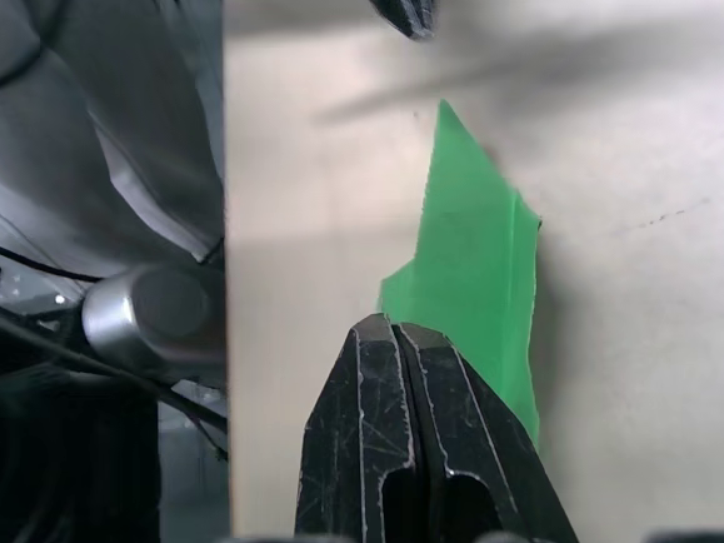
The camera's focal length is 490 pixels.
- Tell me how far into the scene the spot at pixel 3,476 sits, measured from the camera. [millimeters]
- The depth is 243 millimeters.
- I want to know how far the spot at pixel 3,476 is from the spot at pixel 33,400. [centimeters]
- 4 centimeters or so.
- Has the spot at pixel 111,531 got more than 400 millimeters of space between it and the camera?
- No
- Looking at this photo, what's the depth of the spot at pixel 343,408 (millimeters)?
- The spot at pixel 343,408 sits about 66 millimeters away.
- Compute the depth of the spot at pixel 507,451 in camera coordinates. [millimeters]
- 62 millimeters or so.
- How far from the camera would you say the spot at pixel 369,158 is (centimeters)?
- 21 centimeters, roughly.
